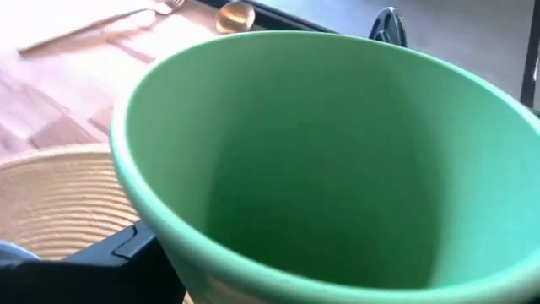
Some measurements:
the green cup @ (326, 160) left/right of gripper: right
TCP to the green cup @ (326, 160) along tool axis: 6mm
